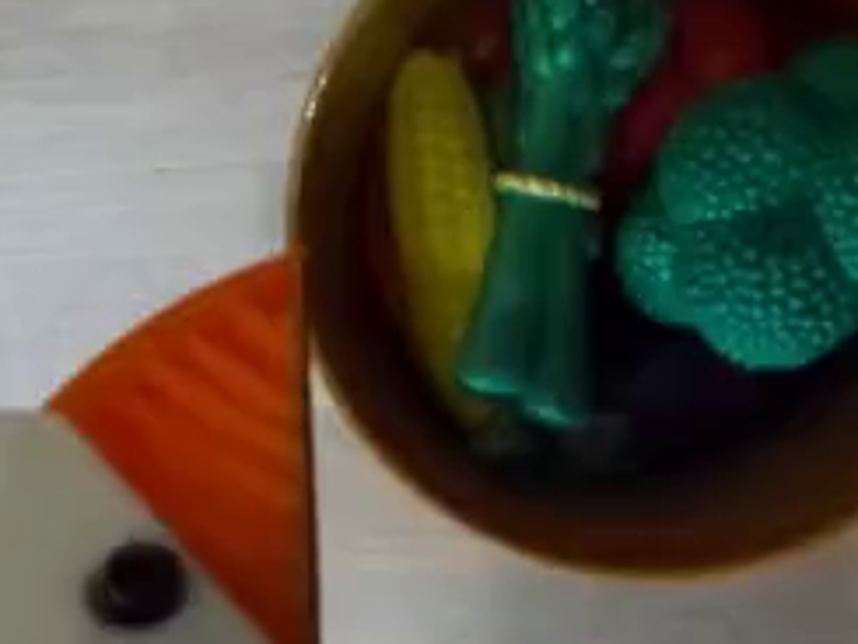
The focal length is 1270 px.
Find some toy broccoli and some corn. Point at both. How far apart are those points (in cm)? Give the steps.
Toy broccoli: pixel (814, 204), depth ≈ 23.2 cm
Corn: pixel (436, 204), depth ≈ 28.9 cm
Gap across the image ≈ 6.3 cm
Depth gap = 28.9 - 23.2 = 5.7 cm
Distance = √(gap across the image² + depth gap²) = √(6.3² + 5.7²) = 8.5 cm
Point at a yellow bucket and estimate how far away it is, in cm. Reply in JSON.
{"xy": [372, 344], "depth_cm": 29.4}
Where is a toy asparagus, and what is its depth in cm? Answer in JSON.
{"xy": [548, 169], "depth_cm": 27.6}
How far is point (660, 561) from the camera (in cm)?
26.1
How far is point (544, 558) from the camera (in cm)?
26.6
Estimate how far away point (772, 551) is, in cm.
25.3
